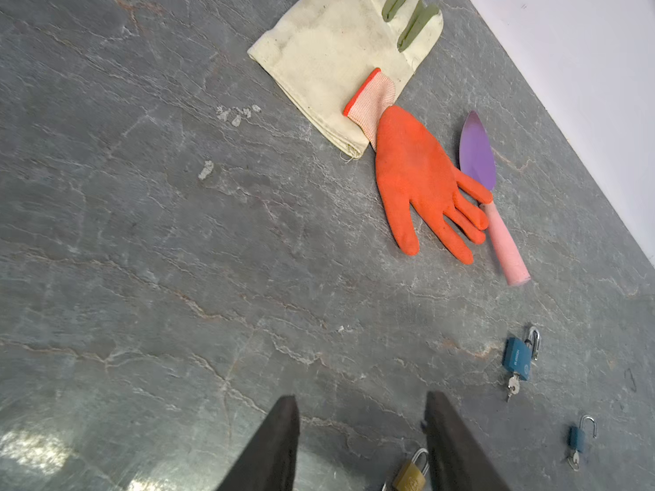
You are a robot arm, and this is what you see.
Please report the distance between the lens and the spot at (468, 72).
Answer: about 40.9 cm
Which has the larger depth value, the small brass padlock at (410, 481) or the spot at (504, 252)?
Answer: the spot at (504, 252)
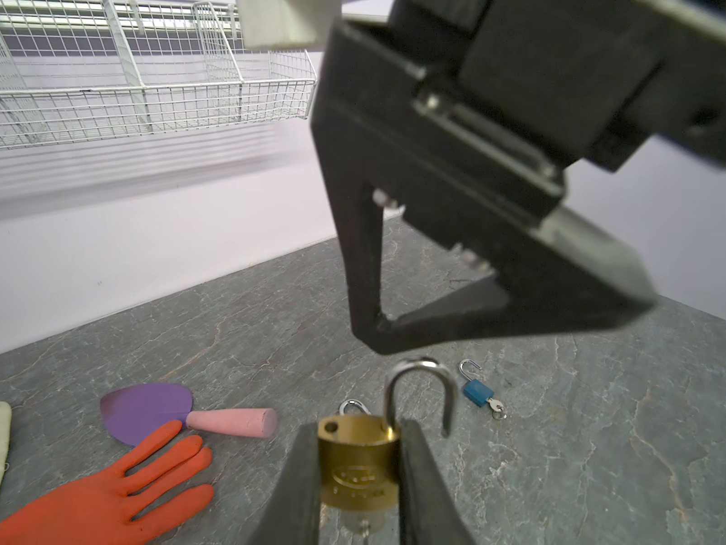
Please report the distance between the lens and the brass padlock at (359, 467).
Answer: about 7.6 cm
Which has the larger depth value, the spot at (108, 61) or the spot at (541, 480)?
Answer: the spot at (108, 61)
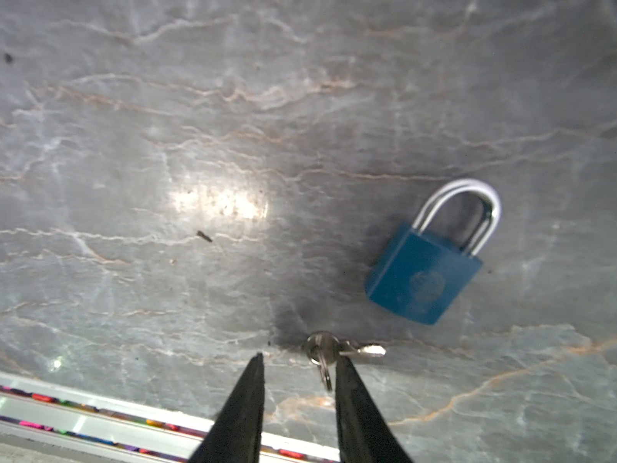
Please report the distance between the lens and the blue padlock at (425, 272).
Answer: about 7.5 cm
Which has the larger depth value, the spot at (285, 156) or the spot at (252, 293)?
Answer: the spot at (252, 293)
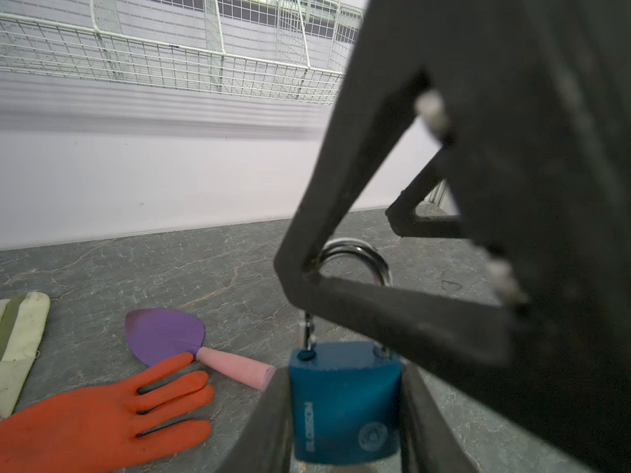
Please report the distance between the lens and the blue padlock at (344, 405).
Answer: about 8.3 cm
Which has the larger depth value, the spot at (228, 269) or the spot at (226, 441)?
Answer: the spot at (228, 269)
